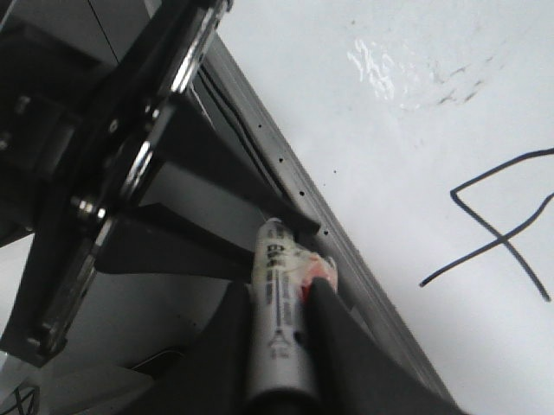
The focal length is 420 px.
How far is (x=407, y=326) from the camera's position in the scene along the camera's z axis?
24.2 centimetres

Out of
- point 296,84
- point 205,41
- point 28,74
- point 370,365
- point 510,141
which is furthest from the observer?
point 296,84

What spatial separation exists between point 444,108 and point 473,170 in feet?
0.123

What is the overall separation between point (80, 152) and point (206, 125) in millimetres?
43

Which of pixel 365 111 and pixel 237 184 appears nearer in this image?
pixel 237 184

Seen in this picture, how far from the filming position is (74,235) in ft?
0.492

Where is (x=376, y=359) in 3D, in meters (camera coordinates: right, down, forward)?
(0.017, 0.029, 0.076)

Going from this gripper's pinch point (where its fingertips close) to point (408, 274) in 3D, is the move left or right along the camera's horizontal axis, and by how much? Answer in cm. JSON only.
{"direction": "right", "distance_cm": 7.2}

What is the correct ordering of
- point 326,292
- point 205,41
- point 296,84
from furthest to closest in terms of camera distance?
point 296,84 → point 205,41 → point 326,292

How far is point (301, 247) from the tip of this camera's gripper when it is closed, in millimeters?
28

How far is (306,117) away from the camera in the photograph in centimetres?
29.2

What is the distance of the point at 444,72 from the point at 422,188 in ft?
0.209

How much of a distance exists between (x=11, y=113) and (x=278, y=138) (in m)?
0.191

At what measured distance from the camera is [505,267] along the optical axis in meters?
0.211

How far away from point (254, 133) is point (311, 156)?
0.053m

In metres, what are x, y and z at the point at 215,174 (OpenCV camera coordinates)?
(-0.024, -0.009, 0.160)

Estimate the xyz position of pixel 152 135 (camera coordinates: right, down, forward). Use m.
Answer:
(-0.045, -0.022, 0.150)

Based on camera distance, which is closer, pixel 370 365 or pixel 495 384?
pixel 370 365

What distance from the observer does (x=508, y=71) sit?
0.211 metres

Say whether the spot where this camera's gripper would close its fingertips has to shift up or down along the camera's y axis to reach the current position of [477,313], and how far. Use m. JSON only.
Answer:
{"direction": "down", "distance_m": 0.027}

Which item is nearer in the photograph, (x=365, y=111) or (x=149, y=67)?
(x=149, y=67)

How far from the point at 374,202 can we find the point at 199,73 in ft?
0.642

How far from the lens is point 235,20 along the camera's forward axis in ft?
1.119

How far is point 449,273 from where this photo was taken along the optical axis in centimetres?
22.8

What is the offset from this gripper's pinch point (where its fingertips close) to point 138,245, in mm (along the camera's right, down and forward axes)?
(-51, -15, 34)

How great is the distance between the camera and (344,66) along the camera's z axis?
0.273 meters

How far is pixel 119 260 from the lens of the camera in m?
0.151
